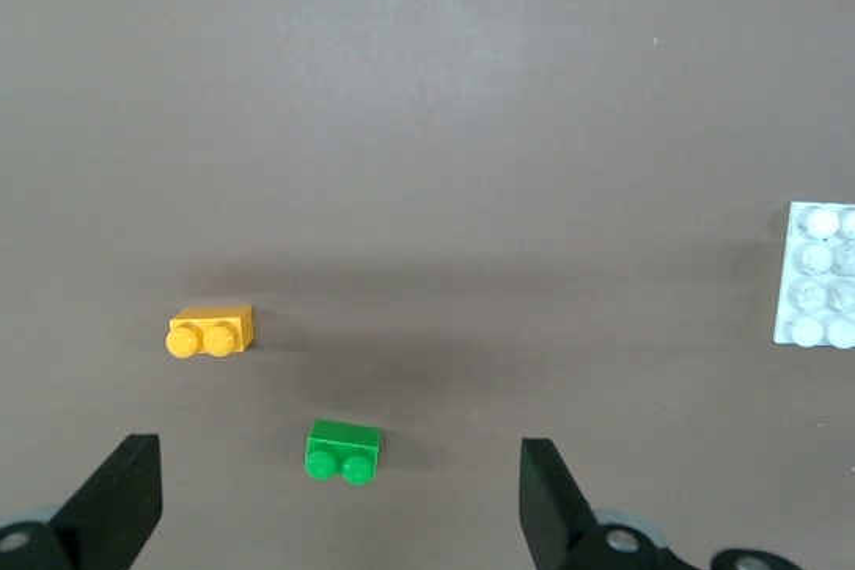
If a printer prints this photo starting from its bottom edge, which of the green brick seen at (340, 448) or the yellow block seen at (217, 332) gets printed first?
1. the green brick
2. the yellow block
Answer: 1
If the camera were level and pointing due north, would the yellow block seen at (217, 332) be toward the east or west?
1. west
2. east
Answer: 1
